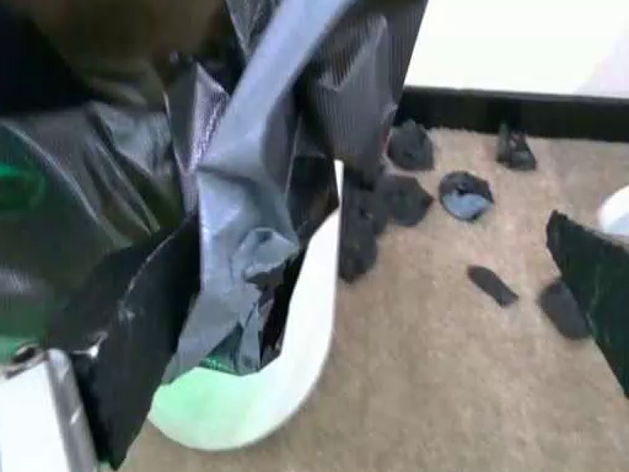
please estimate depth for the surface at x=538, y=252
Measure in cm. Tell me briefly. Answer: About 45.8 cm from the camera.
Of the surface at x=371, y=287 and the surface at x=366, y=413, is the latter farther from the camera? Answer: no
I wonder if the surface at x=480, y=184 is further away from the camera than the surface at x=365, y=424. Answer: yes
Tell me the distance from the camera to the surface at x=520, y=425. Measure in cm. Tell me briefly. Answer: Depth: 35.9 cm.
Q: distance between the surface at x=371, y=287 and the surface at x=557, y=144 (cm)? Answer in a sentence. Answer: It comes to 32.8 cm.
